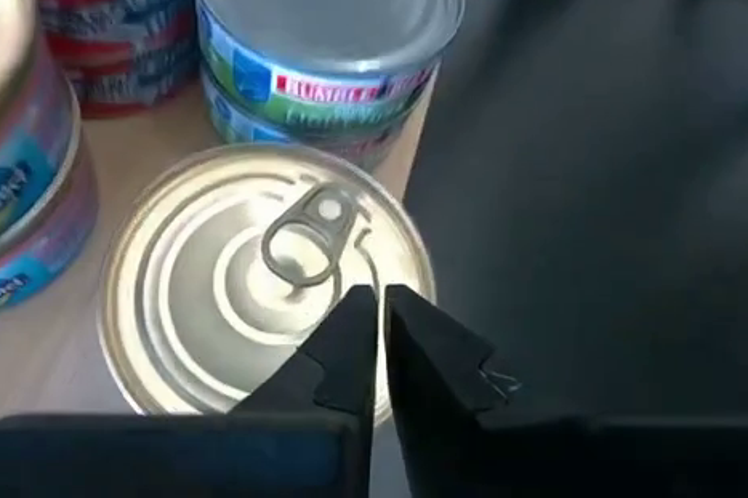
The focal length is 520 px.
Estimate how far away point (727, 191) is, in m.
0.432
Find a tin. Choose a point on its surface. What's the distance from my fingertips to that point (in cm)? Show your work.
Where the fingertips would meet: at (381, 305), depth ≈ 11.0 cm
Tin: at (226, 284), depth ≈ 14.0 cm
Ahead = object depth − fingertip depth = 14.0 − 11.0 = 3.0 cm
Right of the fingertips ≈ -3.9 cm
Down from the fingertips ≈ 0.0 cm
Total distance = √(ahead² + right² + down²) = √(3.0² + (-3.9)² + 0.0²) = 4.9 cm
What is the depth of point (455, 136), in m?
0.410
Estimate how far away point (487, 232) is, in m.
0.375
